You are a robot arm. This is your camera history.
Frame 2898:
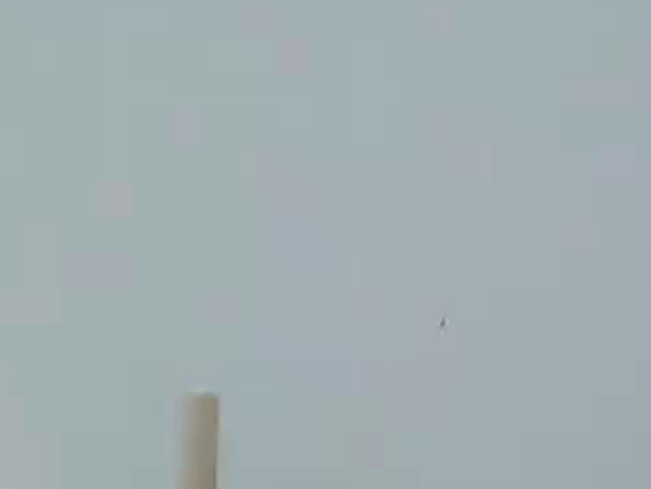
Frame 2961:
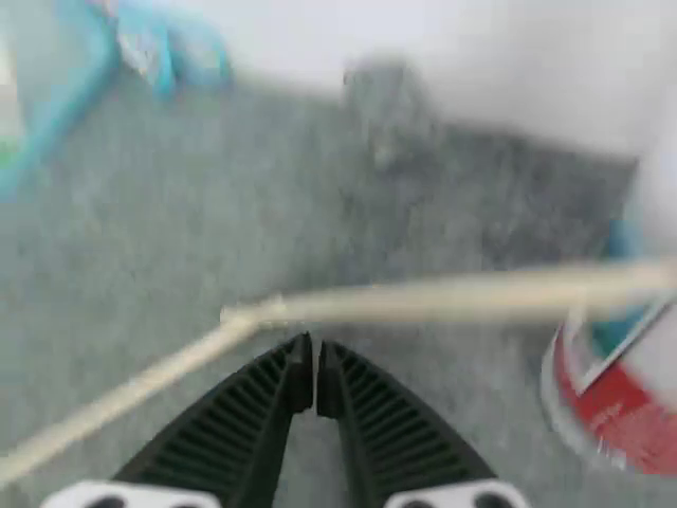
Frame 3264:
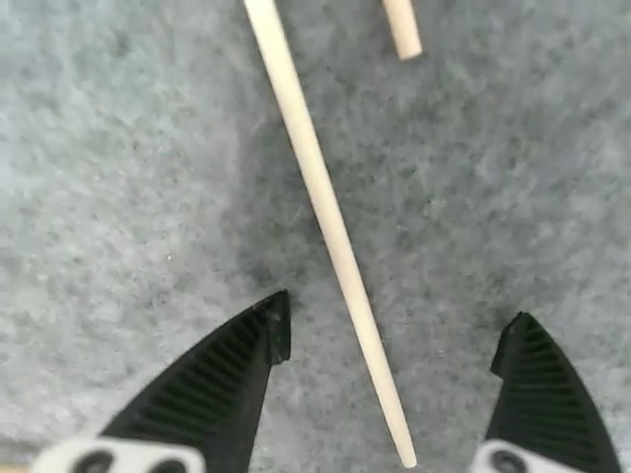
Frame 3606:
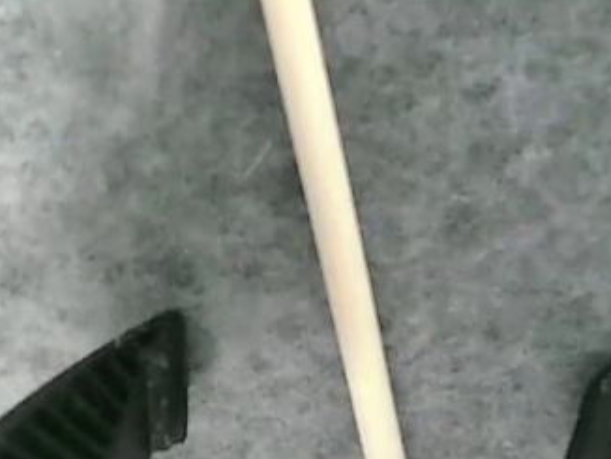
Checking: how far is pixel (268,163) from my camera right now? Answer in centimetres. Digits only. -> 10.7
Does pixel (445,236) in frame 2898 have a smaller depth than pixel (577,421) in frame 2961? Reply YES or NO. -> NO.
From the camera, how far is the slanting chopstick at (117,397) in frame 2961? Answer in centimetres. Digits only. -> 20.6
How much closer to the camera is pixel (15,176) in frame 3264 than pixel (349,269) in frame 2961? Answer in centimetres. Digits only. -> 10.2
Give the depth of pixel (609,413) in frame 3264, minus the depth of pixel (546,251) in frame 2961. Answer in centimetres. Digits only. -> -7.1
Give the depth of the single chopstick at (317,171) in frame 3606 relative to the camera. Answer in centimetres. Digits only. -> 10.4
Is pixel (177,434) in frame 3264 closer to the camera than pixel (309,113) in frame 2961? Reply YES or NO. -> YES.
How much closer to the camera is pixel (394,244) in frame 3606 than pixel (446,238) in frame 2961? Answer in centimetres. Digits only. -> 9.9
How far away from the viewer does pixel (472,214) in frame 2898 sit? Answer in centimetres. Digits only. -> 28.7
